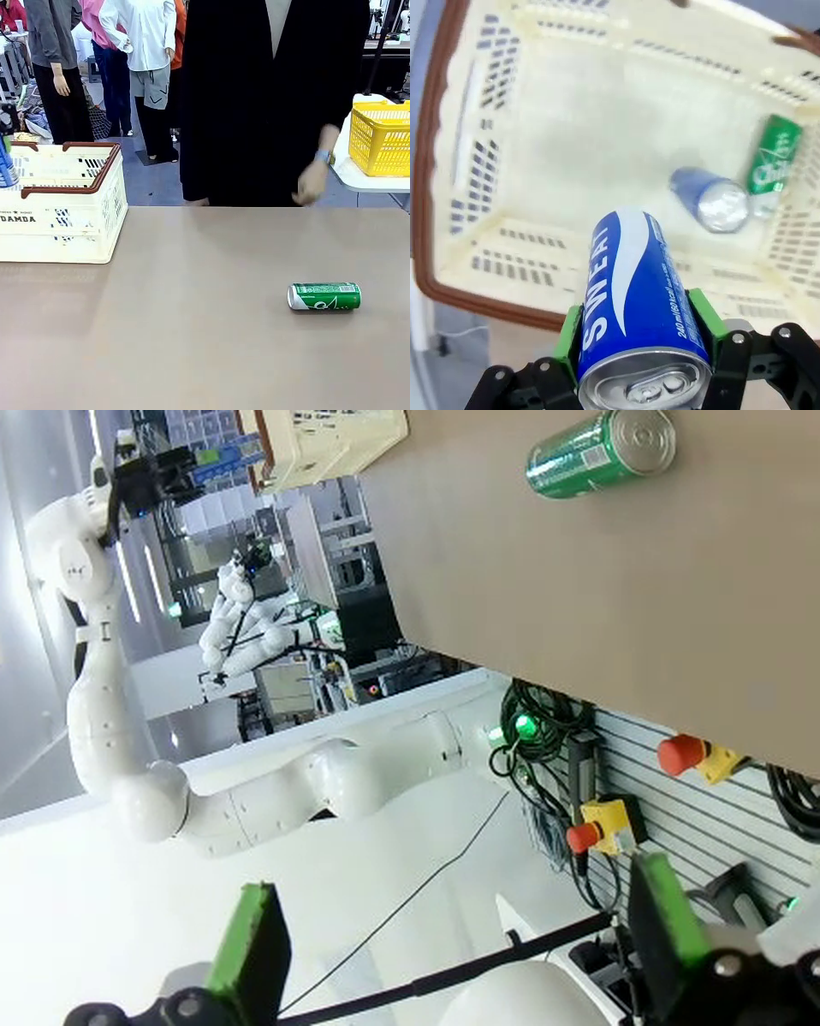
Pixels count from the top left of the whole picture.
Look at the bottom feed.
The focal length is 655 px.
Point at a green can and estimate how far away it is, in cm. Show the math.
Location: (603, 449)
Opposite edges: (590, 418), (609, 485)
Apparent size = sqrt((609 - 590)**2 + (485 - 418)**2) = 70 px
Actual size ~ 4.7 cm
Depth = focal length * actual size / apparent size = 655 * 4.7 / 70 = 44.0 cm
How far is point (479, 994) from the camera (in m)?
0.407
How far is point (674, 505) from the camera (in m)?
0.430
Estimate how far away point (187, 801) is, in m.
0.988
